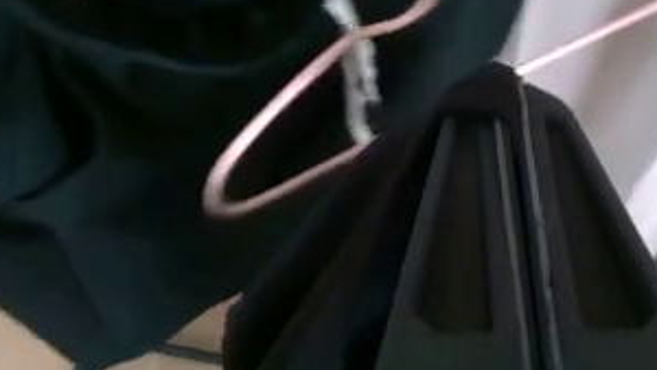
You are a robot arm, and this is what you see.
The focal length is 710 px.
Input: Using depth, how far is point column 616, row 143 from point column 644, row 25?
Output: 21.0 cm
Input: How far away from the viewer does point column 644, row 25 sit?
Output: 67.1 cm
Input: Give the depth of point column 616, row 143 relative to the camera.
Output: 84.4 cm
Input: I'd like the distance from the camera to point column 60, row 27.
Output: 29.7 cm
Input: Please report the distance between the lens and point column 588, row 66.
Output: 79.9 cm
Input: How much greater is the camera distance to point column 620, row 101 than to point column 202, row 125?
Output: 37.0 cm
